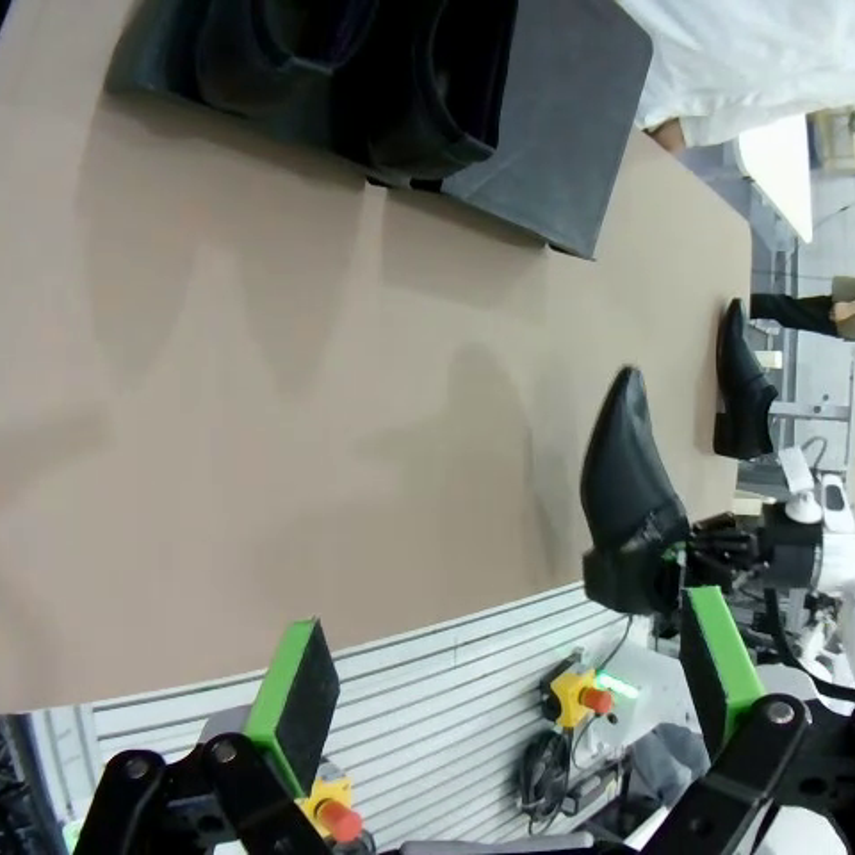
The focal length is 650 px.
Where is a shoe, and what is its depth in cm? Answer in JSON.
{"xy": [749, 396], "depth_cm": 102.1}
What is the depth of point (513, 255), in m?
0.627
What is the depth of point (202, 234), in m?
0.385
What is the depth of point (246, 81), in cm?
27.0
